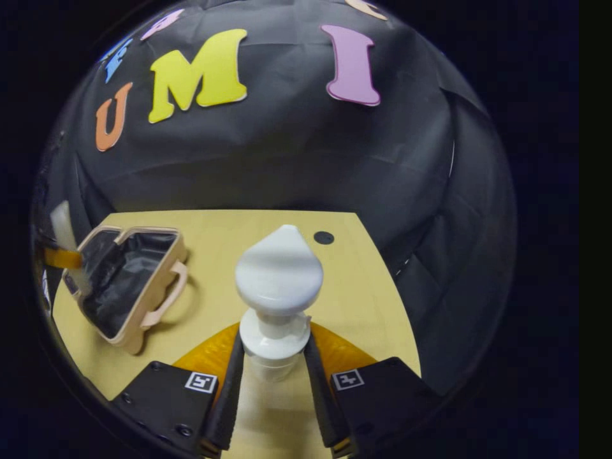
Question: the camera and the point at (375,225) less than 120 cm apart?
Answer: Yep.

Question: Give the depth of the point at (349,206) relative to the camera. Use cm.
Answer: 72.3 cm.

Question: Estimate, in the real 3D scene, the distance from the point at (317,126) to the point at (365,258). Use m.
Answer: 0.433 m.

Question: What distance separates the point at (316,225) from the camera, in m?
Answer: 0.605 m.

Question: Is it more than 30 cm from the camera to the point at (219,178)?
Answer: Yep.

